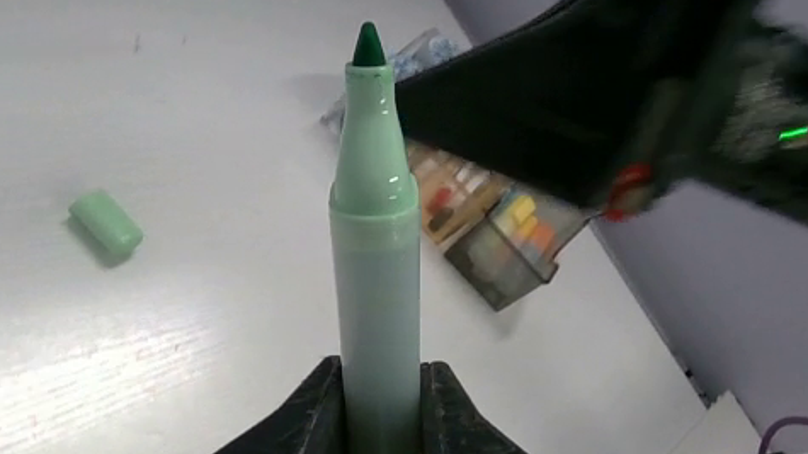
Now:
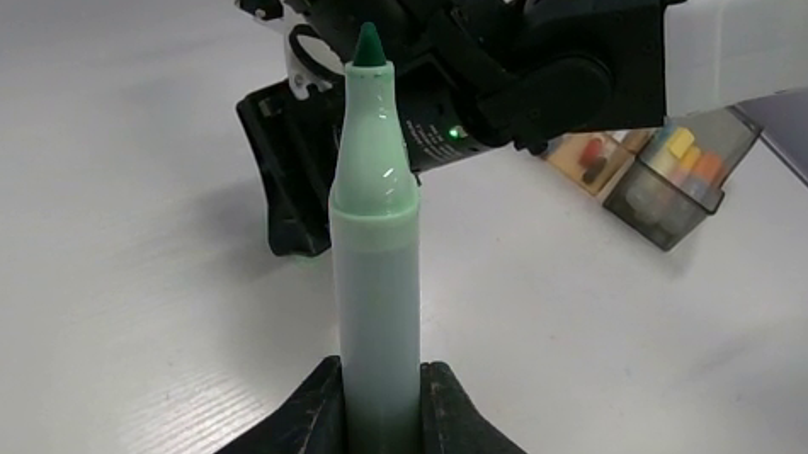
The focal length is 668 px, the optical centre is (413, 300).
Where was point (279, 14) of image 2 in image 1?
moved
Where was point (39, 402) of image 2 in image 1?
out of view
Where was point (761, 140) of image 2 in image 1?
[589, 224]
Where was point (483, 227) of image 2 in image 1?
[326, 255]
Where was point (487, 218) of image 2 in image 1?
[330, 247]
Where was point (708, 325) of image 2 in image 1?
[526, 389]
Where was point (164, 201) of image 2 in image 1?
out of view
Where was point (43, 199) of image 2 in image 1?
out of view
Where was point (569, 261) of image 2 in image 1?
hidden
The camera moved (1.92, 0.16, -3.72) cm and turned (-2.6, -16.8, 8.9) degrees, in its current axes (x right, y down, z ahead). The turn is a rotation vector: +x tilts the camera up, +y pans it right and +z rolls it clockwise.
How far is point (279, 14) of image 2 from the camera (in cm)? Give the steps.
Match in image 1: it moved, so can't triangulate
Depth by eye: about 36.7 cm
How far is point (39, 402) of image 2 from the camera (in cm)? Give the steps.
Match in image 1: out of view, so can't triangulate
Depth by eye: about 37.4 cm
